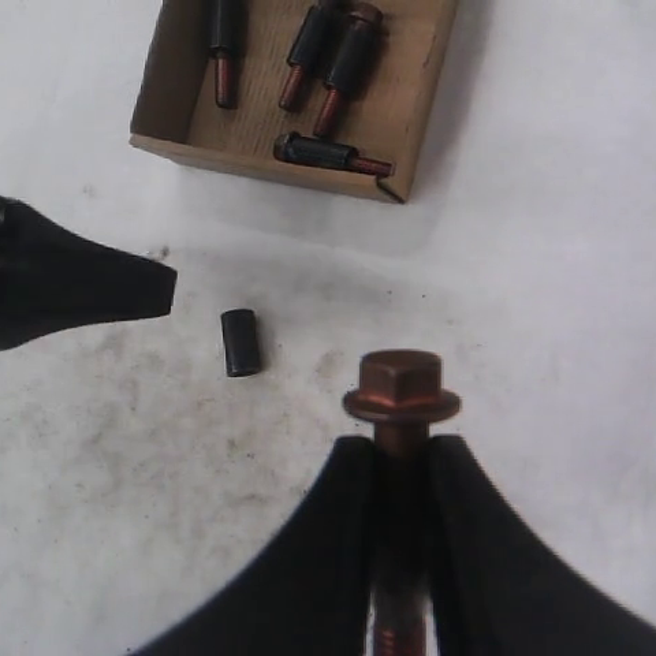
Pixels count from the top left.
Judging by the image, how wide do you think the sleeve is?
A. 1.8 centimetres
B. 3.9 centimetres
Answer: A.
distance camera the box
A. 68.5 centimetres
B. 223.1 centimetres
C. 123.6 centimetres
D. 37.9 centimetres
Answer: D.
distance from camera to the sleeve?
A. 11.2 centimetres
B. 19.9 centimetres
C. 35.3 centimetres
D. 6.3 centimetres
Answer: C.
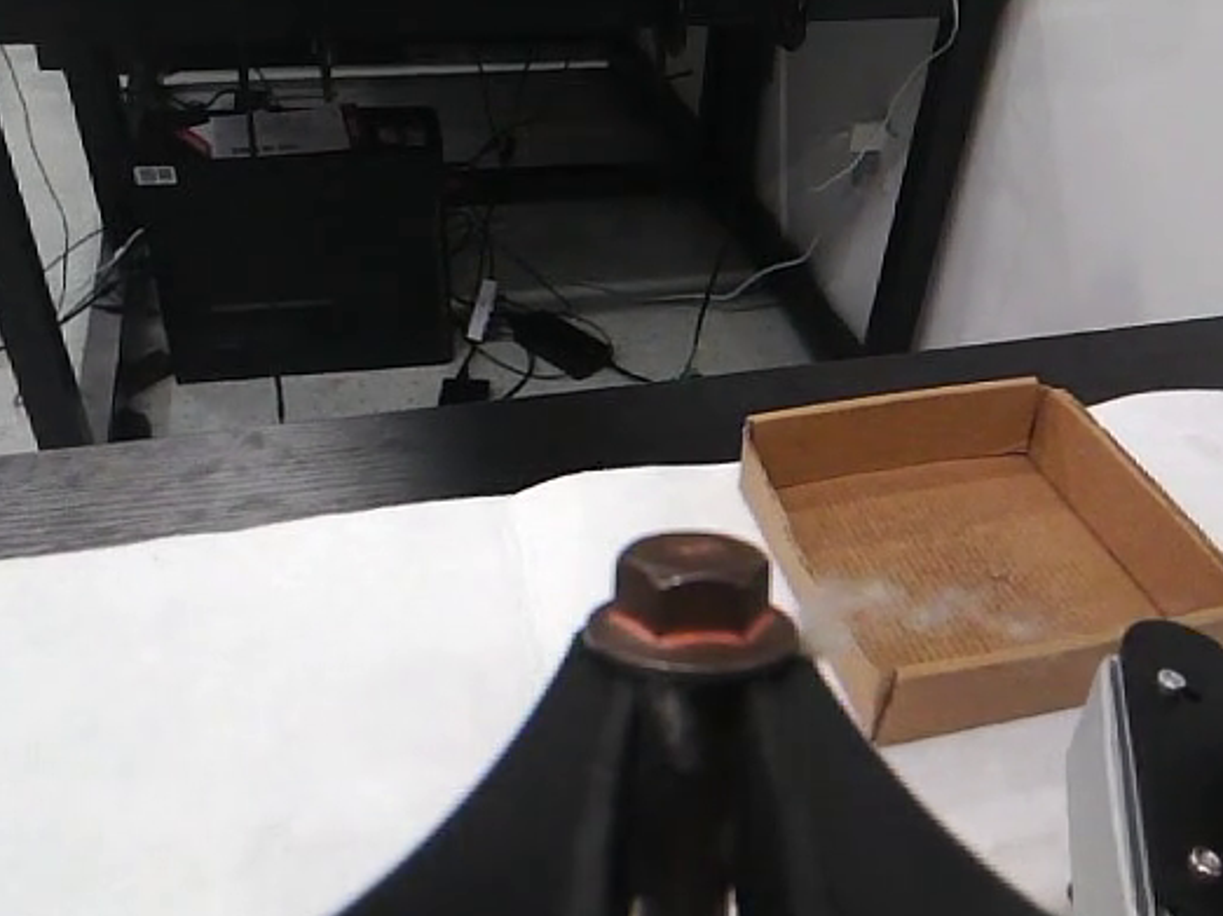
Judging by the image, how wide do you think the cardboard box is?
A. 11.8 centimetres
B. 17.0 centimetres
Answer: B.
distance camera the bolt
A. 16.5 centimetres
B. 10.8 centimetres
C. 7.1 centimetres
Answer: B.
distance from camera to the cardboard box?
A. 82.5 centimetres
B. 22.3 centimetres
C. 42.9 centimetres
Answer: C.
